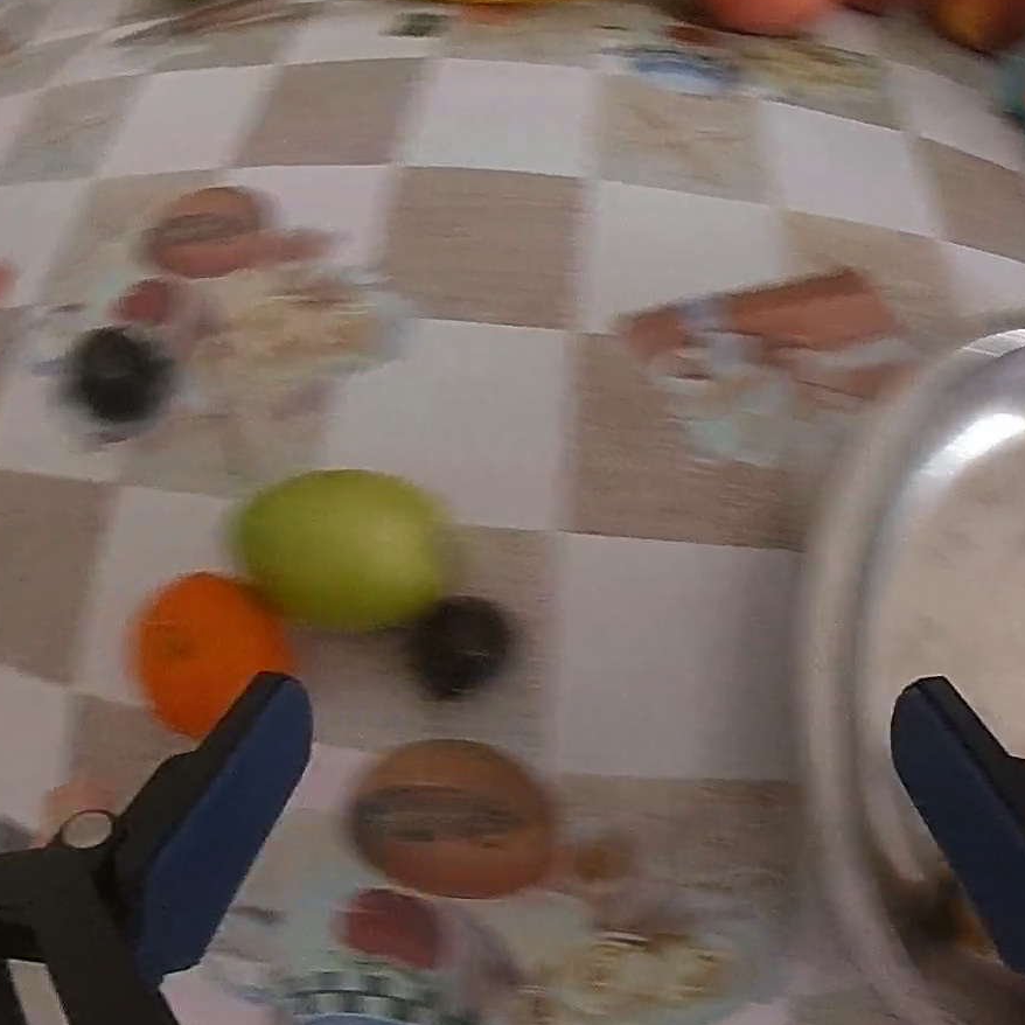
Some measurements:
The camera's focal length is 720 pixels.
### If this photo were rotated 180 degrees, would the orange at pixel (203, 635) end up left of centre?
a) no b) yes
a

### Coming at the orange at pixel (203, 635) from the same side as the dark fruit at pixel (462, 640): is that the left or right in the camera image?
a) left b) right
b

